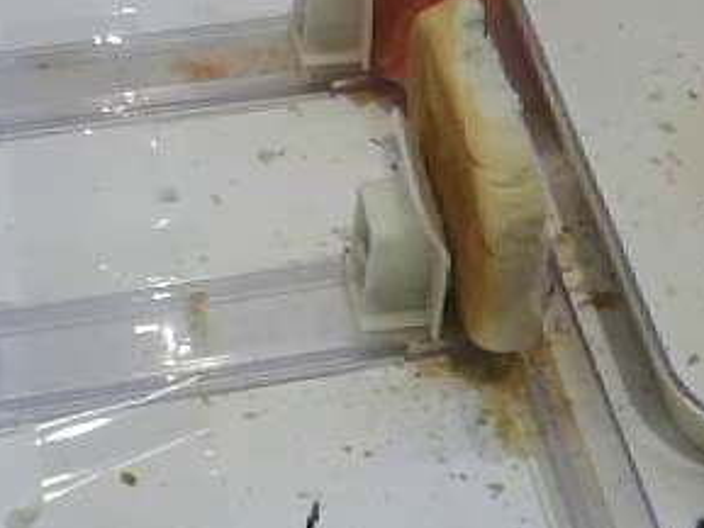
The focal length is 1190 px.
Need the farther of point 230,71 and point 476,227 from the camera.
=> Point 230,71.
distance from camera to point 161,334? (Unit: cm)
=> 32.8 cm.
what depth is point 410,400 at
(Unit: cm)
=> 31.8 cm.
Which sits further from the lens, point 81,526 or point 205,227?
=> Point 205,227.
What's the depth to point 317,409? (Unit: cm)
=> 31.5 cm.
